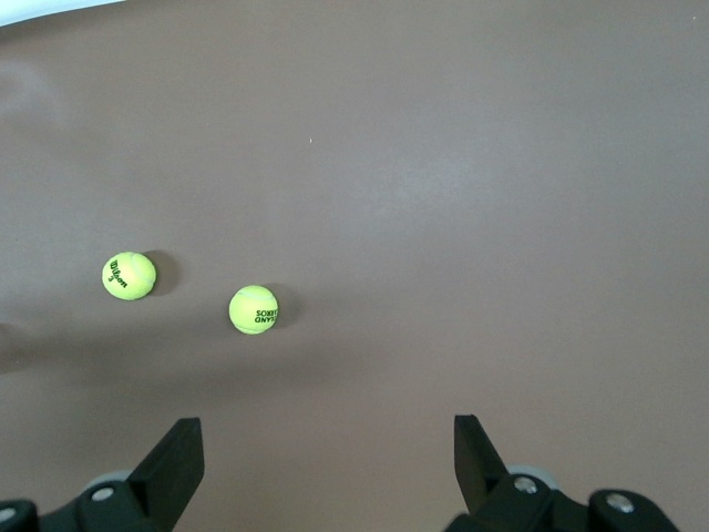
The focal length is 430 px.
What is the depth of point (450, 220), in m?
0.633
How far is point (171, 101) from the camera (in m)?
0.620
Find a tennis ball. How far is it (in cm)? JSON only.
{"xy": [255, 305], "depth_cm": 59.1}
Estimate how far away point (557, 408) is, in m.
0.656
